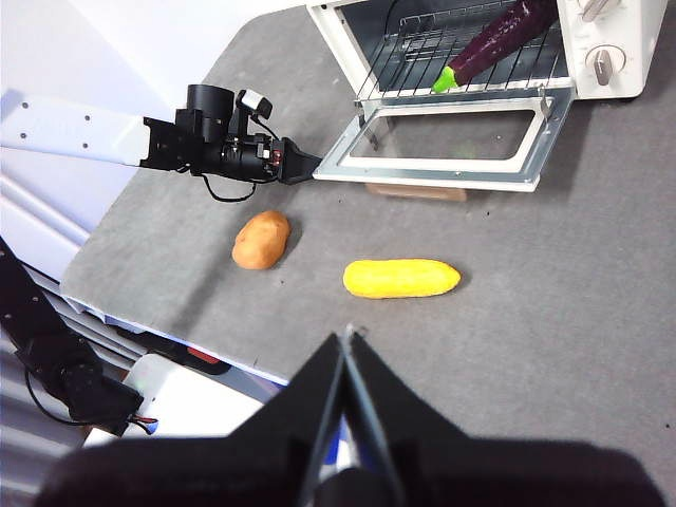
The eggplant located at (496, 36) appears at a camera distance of 52.1 cm.
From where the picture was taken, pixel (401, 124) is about 69.8 cm away.
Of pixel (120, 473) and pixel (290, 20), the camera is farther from pixel (290, 20).
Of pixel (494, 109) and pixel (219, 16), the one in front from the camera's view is pixel (494, 109).
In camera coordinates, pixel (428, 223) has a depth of 57.9 cm.
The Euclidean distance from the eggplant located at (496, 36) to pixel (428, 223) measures 21.8 cm.
